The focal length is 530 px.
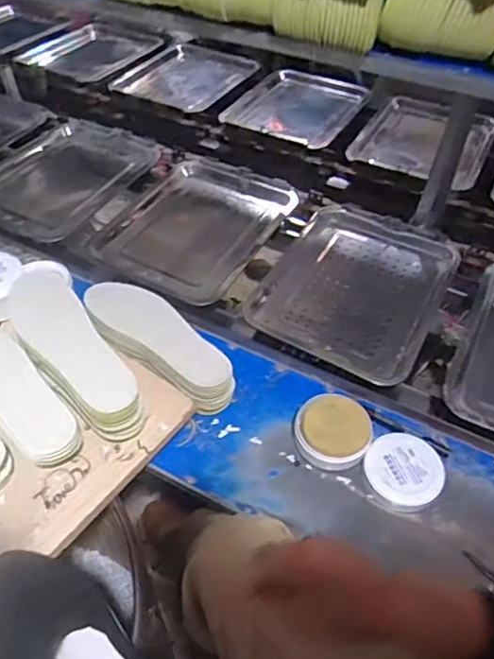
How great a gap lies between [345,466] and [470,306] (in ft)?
1.30

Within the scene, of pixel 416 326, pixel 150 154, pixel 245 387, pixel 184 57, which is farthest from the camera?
pixel 184 57

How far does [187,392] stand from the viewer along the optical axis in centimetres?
72.6

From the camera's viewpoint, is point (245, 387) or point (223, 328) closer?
point (245, 387)

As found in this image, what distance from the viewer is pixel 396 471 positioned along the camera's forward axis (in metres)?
0.69

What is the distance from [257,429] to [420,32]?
53.0 cm

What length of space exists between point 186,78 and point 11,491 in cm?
133.8

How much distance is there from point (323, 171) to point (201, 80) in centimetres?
56.9

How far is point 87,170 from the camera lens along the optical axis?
3.953ft

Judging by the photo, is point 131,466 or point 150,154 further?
point 150,154

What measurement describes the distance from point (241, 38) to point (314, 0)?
0.13 meters

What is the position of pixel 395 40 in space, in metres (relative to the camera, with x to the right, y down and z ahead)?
(0.179, -0.346, 0.680)

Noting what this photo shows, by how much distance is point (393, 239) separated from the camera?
3.265ft

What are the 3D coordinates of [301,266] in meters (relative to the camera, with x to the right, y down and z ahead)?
(0.099, -0.112, 0.976)

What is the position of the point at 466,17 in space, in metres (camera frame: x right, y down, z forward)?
(0.243, -0.343, 0.629)

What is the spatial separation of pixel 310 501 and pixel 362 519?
2.70 inches

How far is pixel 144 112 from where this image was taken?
4.411 ft

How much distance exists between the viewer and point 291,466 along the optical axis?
0.71m

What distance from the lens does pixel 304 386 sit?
0.80 m

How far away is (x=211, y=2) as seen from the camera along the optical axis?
2.385ft

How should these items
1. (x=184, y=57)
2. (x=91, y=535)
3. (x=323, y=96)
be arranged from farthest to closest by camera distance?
(x=184, y=57)
(x=323, y=96)
(x=91, y=535)

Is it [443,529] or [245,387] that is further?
[245,387]

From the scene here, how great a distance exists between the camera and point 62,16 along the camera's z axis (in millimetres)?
1738
